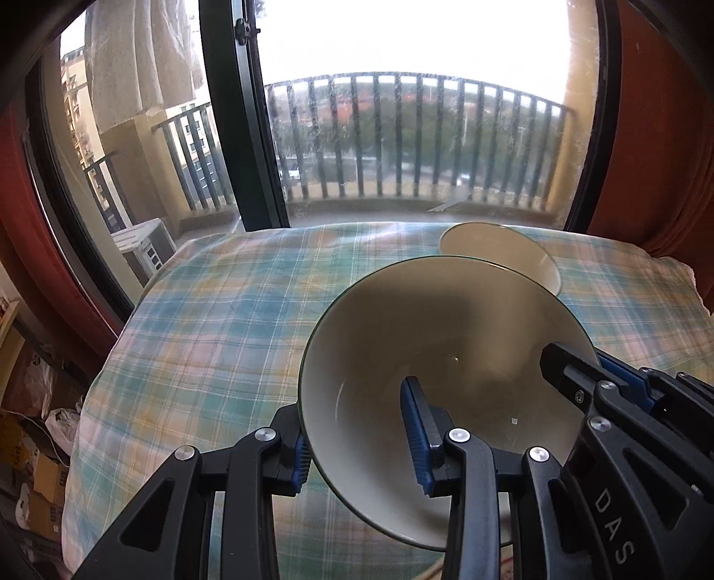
Find the distance between the spot at (x=308, y=448) and the camera. Use a full sentence.
The range from the camera to the spot at (x=308, y=448) is 7.7 centimeters.
Camera distance of the spot at (x=253, y=354)? Use a full sentence.
Seen from the camera, the spot at (x=253, y=354) lies at a depth of 25.1 centimeters.
At what distance from the camera does the spot at (x=264, y=106) appear? Use a full sentence.
The spot at (x=264, y=106) lies at roughly 38.9 centimeters from the camera.
Which object, the spot at (x=431, y=372) or the spot at (x=313, y=300), has more distance to the camera? Use a full sentence.
Of the spot at (x=431, y=372) and the spot at (x=313, y=300), the camera is farther from the spot at (x=313, y=300).
Could you estimate how far the spot at (x=443, y=325) is from the camera? Use a full sentence.
The z-distance from the camera to the spot at (x=443, y=325) is 14.0 centimeters.
The spot at (x=364, y=279) — depth? Use a full sentence.
The spot at (x=364, y=279) lies at roughly 12.5 centimeters from the camera.
How far would I have to move to get from the spot at (x=253, y=354) to the spot at (x=308, y=448) in a straight line? Use a full sentence.
The 3D distance between the spot at (x=253, y=354) and the spot at (x=308, y=448) comes to 19.6 centimeters.
